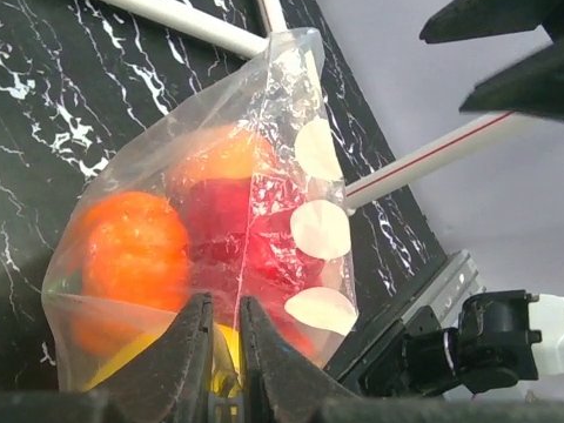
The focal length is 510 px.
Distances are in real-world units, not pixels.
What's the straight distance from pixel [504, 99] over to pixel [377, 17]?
23.8 inches
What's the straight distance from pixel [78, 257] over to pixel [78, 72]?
9.8 inches
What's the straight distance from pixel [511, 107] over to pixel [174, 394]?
9.1 inches
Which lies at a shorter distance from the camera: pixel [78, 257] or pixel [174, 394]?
Pixel [174, 394]
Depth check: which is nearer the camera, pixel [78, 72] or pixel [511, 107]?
Pixel [511, 107]
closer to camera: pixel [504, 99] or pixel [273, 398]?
Pixel [273, 398]
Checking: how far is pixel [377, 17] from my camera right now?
31.5 inches
